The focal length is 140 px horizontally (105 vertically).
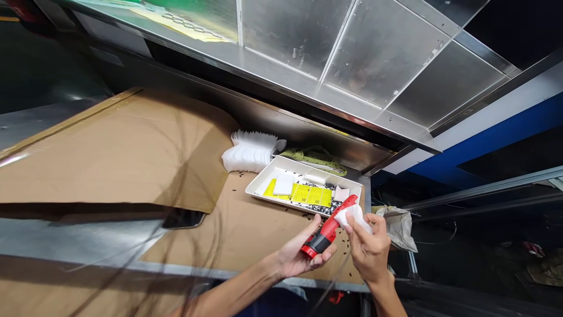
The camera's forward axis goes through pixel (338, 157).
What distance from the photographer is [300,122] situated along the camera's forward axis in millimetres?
556

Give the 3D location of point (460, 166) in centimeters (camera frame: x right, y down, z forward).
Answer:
(59.4, 5.9, 70.1)

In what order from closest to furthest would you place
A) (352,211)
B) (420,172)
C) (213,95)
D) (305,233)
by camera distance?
(305,233) < (352,211) < (213,95) < (420,172)

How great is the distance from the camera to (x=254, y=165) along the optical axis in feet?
1.635

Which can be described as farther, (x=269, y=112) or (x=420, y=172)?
(x=420, y=172)

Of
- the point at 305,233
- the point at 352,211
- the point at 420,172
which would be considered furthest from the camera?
the point at 420,172

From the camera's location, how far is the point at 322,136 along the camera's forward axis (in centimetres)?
61.5

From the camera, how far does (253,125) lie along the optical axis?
0.589 m

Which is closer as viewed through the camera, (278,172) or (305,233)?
(305,233)

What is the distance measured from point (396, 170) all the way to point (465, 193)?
0.355 metres

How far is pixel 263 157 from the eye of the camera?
51.2cm

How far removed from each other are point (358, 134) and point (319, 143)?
20.3 centimetres

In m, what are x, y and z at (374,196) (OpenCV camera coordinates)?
(0.376, 0.547, 1.516)

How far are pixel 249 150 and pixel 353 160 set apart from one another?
0.461m

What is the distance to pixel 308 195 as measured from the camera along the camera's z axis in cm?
55.7

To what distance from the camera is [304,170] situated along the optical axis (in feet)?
2.054

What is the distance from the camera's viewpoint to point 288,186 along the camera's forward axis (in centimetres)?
54.1

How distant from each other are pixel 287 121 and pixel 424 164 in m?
0.678

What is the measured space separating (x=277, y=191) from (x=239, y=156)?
0.660ft

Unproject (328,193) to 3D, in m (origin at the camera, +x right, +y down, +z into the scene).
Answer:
(-0.045, 0.198, 0.592)

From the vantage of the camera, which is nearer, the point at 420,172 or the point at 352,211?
the point at 352,211

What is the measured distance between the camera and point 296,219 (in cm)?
49.2

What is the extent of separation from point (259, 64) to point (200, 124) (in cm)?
29.0
